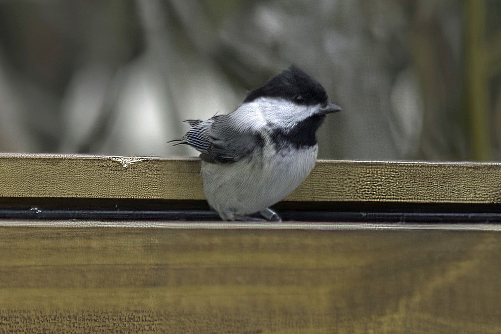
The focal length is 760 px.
the small bird at pixel column 260, row 146 observed depth: 12.1 inches
